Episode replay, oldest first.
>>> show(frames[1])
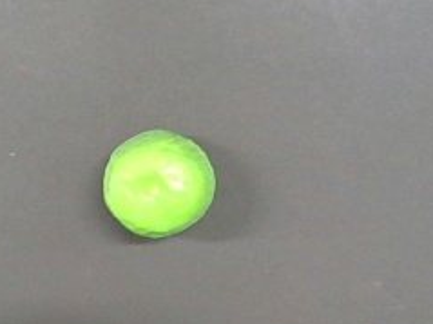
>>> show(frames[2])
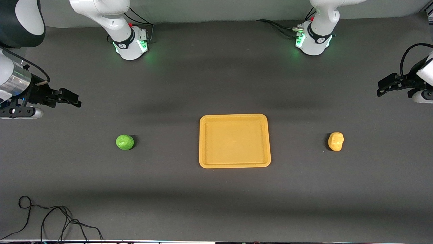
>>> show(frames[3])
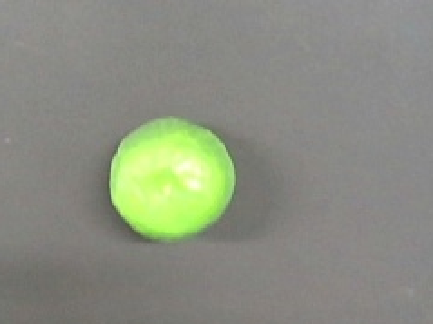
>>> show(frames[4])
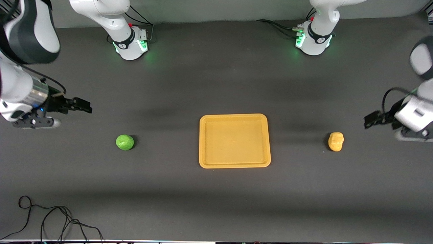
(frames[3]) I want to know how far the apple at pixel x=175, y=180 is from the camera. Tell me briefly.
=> Maybe 39.7 cm.
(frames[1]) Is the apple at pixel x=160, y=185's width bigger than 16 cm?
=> No
